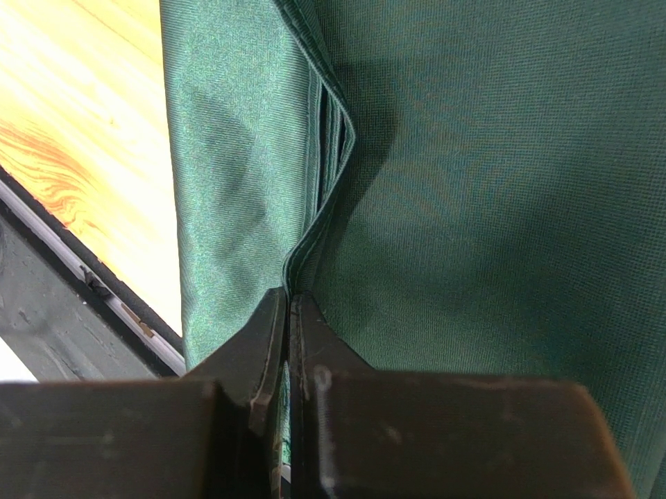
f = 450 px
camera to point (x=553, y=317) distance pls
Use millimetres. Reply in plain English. Point (x=553, y=317) sits about 123 mm away.
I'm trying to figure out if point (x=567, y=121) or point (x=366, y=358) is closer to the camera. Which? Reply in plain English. I'd say point (x=567, y=121).
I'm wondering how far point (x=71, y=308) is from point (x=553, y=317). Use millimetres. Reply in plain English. About 262 mm.
